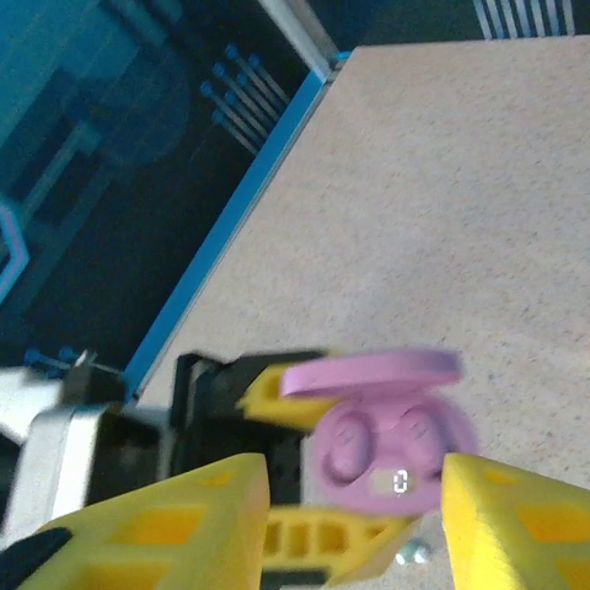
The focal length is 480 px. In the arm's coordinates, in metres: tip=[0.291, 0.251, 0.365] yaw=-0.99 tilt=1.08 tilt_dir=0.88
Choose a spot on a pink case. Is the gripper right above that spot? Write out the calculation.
Pink case: at (363, 375)
Where the gripper would land: (585, 555)
Error right in the image ≈ -0.014 m
Error up in the image ≈ 0.035 m
Image right, in the arm's axes = (cos(yaw), sin(yaw)) = (cos(-0.99), sin(-0.99)) = (0.549, -0.836)
Image up, in the arm's axes = (-sin(yaw), cos(yaw)) = (0.836, 0.549)
Move = error right · image right + error up · image up = -0.014 · (0.549, -0.836) + 0.035 · (0.836, 0.549) = (0.022, 0.031) m
Goal = tip + move = (0.291, 0.251) + (0.022, 0.031) = (0.313, 0.282) m
Length of the move = √(0.022² + 0.031²) = 0.038 m
Lined up (within 0.02 m)? 0.038 ≥ 0.02, so no
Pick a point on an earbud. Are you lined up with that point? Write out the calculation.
Earbud: at (425, 443)
Where the gripper would land: (585, 555)
Error right in the image ≈ -0.010 m
Error up in the image ≈ 0.022 m
Image right, in the arm's axes = (cos(yaw), sin(yaw)) = (cos(-0.99), sin(-0.99)) = (0.549, -0.836)
Image up, in the arm's axes = (-sin(yaw), cos(yaw)) = (0.836, 0.549)
Move = error right · image right + error up · image up = -0.010 · (0.549, -0.836) + 0.022 · (0.836, 0.549) = (0.013, 0.020) m
Goal = tip + move = (0.291, 0.251) + (0.013, 0.020) = (0.304, 0.271) m
Length of the move = √(0.013² + 0.020²) = 0.024 m
Lined up (within 0.02 m)? 0.024 ≥ 0.02, so no
